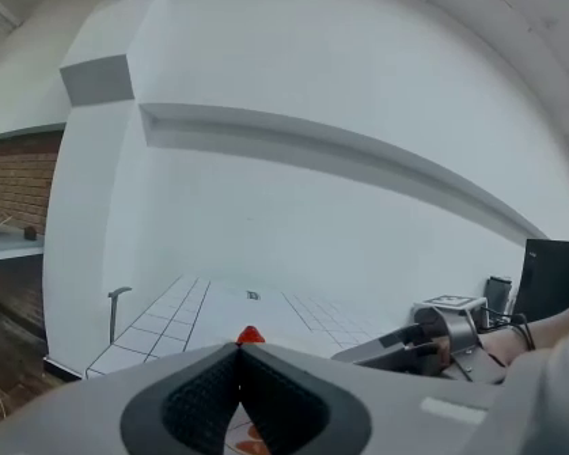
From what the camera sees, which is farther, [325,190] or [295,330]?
[325,190]

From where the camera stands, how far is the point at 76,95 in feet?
1.862

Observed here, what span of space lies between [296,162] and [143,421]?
907 mm

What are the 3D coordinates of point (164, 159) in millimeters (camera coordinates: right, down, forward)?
(-503, -308, 775)

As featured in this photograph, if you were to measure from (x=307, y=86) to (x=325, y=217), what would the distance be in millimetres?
543

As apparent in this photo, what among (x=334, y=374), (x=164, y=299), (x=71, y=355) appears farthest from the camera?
(x=71, y=355)

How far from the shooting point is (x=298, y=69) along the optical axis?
0.749 meters

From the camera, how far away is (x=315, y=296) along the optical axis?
0.894 metres

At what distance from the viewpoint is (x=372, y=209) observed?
3.072 ft

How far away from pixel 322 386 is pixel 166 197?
0.901 meters

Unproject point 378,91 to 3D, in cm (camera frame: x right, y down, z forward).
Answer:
(42.2, -58.8, 80.6)

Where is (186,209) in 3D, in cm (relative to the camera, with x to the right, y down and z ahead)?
(-40.6, -8.1, 79.4)

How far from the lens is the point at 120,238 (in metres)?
0.700

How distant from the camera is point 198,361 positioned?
0.242 feet

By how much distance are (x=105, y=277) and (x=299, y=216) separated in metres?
0.872

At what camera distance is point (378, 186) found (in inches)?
36.97

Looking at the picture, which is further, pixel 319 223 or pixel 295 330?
pixel 319 223

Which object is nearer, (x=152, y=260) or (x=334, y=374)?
(x=334, y=374)

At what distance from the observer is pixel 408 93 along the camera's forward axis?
2.743ft

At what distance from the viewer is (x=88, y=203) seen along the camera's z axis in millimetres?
595

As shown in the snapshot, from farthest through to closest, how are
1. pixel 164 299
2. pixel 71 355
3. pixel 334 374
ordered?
pixel 71 355, pixel 164 299, pixel 334 374

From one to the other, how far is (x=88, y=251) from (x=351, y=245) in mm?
1132

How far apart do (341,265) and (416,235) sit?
0.437 meters
